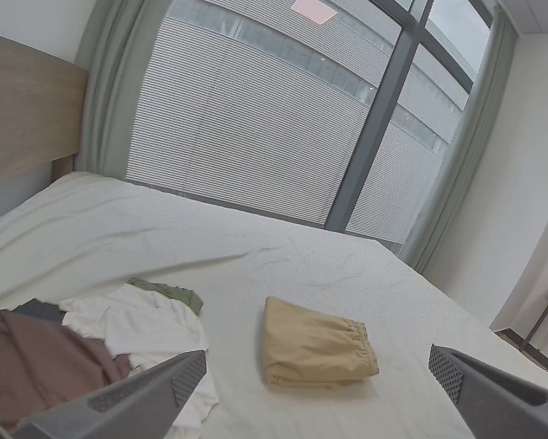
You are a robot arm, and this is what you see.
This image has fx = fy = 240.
Give an estimate of the distance between pixel (531, 210) and pixel (517, 140). Give it in feet.
Answer:
About 2.1 feet.
Figure out whether pixel (176, 131) or pixel (227, 417) is nearer the camera.
Answer:
Pixel (227, 417).
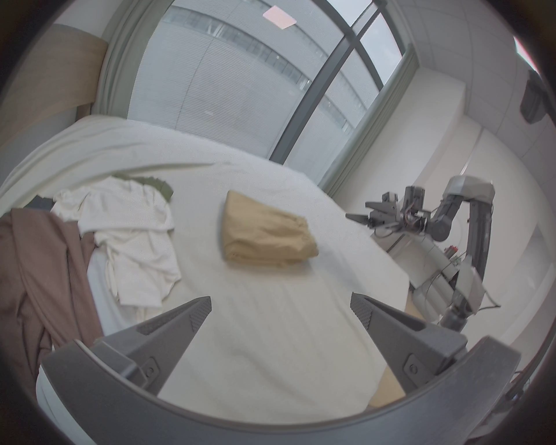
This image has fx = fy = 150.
Give an estimate of the distance between pixel (173, 165) and pixel (345, 174). Give it in feet.
Answer:
About 6.5 feet.
Figure out whether pixel (182, 108) or pixel (173, 165) is nearer the camera.
Answer:
Pixel (173, 165).
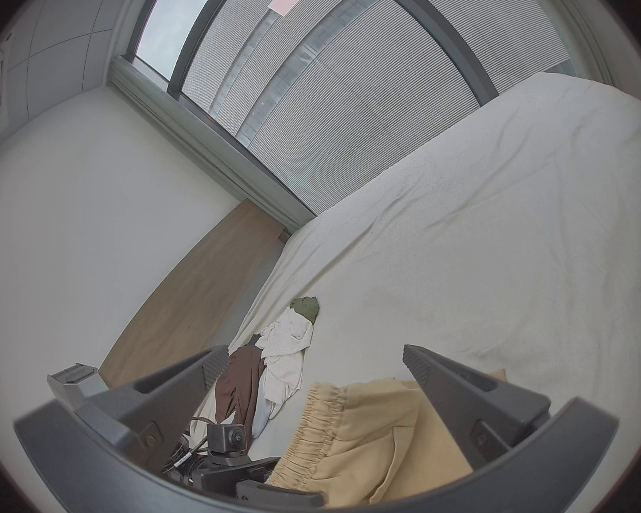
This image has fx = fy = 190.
Give an estimate of the distance between pixel (389, 99) and pixel (288, 278). Give it in feet.
Answer:
About 3.7 feet.
Figure out whether pixel (288, 278) or pixel (367, 407) is nearer the camera.
Answer:
Pixel (367, 407).
